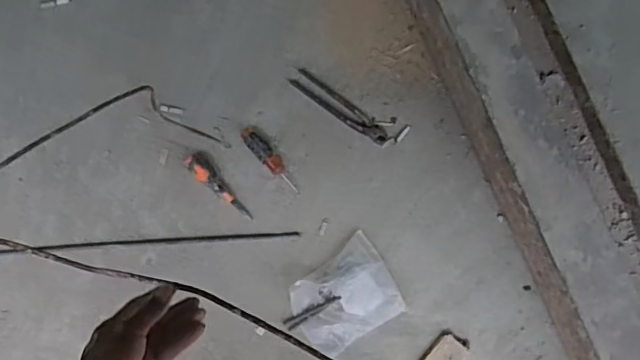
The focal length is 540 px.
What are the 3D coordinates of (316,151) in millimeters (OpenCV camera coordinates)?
(-6, -55, 1043)

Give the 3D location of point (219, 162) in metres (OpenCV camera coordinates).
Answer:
(-0.186, -0.031, 1.004)

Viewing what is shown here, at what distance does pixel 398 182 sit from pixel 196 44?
1.558 feet

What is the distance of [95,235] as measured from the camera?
1.00 m

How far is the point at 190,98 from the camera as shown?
1.04 meters

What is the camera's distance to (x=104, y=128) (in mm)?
991

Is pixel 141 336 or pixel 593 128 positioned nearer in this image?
pixel 141 336

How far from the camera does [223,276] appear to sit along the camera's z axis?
1004mm

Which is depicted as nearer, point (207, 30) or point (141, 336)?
point (141, 336)

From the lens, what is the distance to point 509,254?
1.07m

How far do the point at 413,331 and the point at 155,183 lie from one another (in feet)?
1.84

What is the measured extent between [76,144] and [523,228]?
82.8 centimetres

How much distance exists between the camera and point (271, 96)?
104.5cm

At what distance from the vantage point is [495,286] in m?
1.07

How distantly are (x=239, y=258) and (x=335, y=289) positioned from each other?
7.37 inches

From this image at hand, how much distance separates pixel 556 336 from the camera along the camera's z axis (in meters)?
1.04

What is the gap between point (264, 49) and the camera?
1.06 metres

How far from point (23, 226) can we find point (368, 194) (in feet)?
2.07

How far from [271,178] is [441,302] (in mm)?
409

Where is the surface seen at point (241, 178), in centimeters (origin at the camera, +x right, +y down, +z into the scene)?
(-14.6, -0.3, 101.0)
